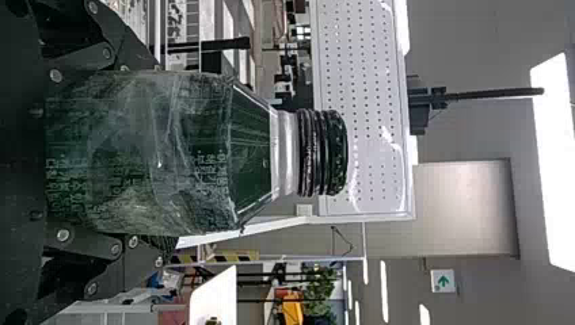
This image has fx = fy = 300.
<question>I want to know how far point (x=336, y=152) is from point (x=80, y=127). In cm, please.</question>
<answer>8.6 centimetres.</answer>
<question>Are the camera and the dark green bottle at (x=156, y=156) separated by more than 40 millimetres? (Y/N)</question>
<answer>Y.</answer>
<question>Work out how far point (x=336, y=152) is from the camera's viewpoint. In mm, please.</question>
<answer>113 millimetres.</answer>
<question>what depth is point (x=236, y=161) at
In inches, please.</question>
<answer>3.6 inches.</answer>
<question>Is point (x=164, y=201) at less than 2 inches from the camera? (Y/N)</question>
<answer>N.</answer>
